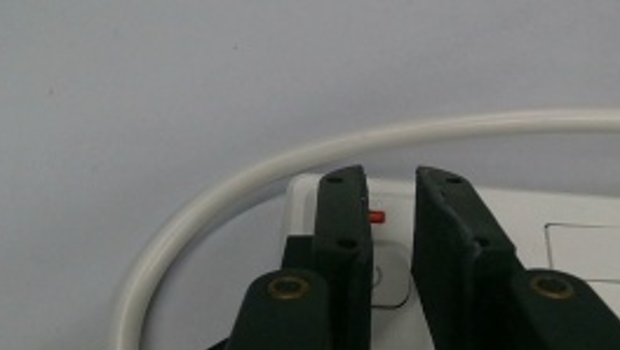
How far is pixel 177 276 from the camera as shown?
13.4cm

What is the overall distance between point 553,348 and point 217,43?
137mm

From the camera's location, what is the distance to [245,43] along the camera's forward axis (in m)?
0.17

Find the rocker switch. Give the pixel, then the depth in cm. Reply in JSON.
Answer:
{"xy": [388, 278], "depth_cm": 10.0}

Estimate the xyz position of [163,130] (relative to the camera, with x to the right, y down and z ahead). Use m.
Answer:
(-0.042, -0.013, 0.152)

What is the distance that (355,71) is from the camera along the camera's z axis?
164 millimetres

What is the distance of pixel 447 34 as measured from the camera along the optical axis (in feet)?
0.57

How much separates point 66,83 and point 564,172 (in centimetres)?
15.2

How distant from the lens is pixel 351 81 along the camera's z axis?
16.3cm

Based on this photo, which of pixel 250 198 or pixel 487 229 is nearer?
pixel 487 229

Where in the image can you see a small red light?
(379, 214)

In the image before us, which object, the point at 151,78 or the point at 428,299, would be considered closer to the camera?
the point at 428,299

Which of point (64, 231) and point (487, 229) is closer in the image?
point (487, 229)

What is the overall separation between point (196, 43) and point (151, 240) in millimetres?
65

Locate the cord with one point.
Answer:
(245,177)

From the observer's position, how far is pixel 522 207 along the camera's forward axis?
4.67 inches

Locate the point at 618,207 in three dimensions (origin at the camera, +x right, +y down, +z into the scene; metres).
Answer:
(0.077, 0.008, 0.121)

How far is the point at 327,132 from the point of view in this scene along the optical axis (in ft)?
0.51

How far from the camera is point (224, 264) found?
0.445ft

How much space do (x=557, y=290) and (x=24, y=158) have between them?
0.451ft
